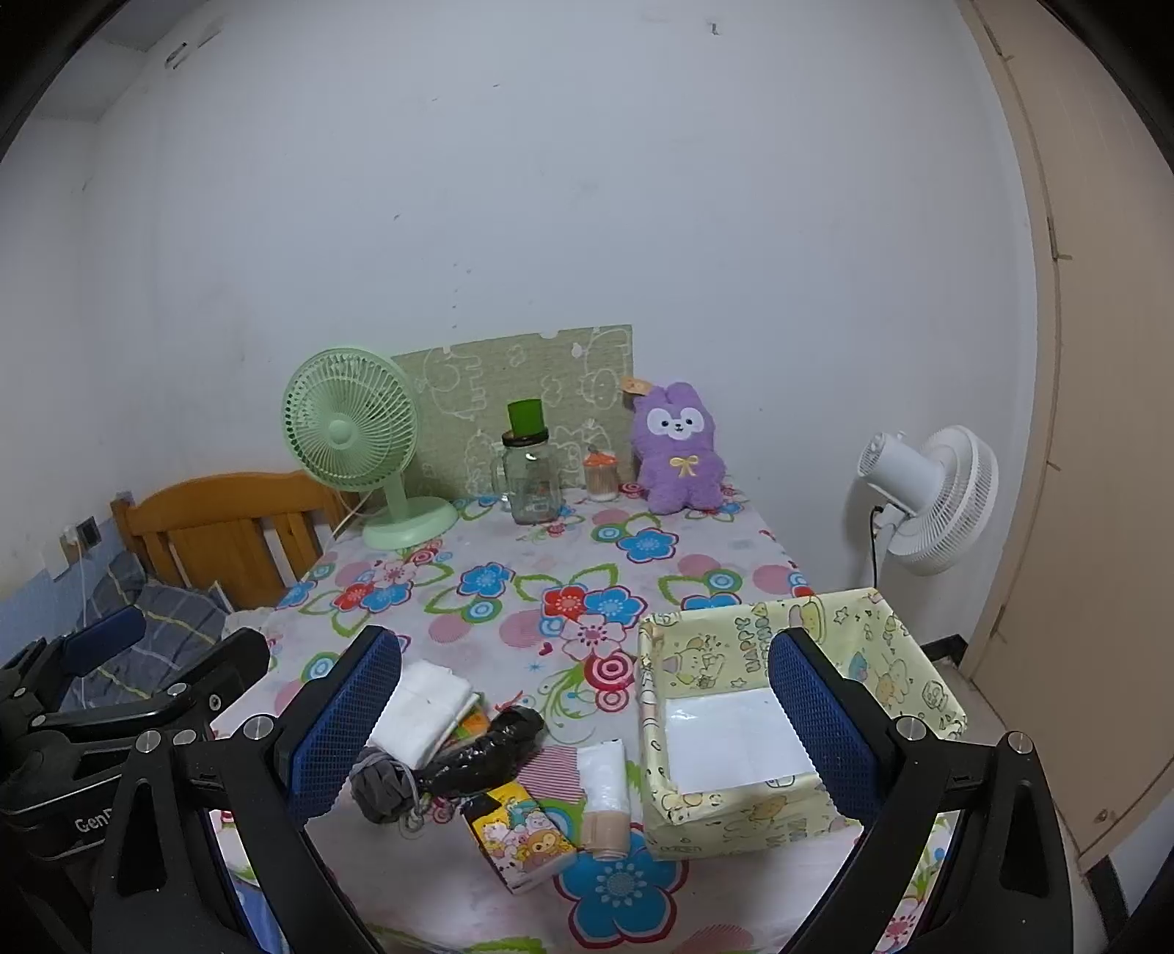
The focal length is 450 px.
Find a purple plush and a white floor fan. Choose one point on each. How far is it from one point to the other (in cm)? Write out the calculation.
Purple plush: at (682, 472), depth ≈ 67.7 cm
White floor fan: at (939, 488), depth ≈ 61.7 cm
Offset in the image plane ≈ 47.9 cm
Depth offset = 67.7 - 61.7 = 6.0 cm
Total distance = √(offset in the image plane² + depth offset²) = √(47.9² + 6.0²) = 48.3 cm
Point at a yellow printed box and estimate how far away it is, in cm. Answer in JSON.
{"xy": [690, 650], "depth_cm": 32.5}
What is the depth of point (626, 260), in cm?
68.3
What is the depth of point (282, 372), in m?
0.74
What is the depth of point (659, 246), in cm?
67.2
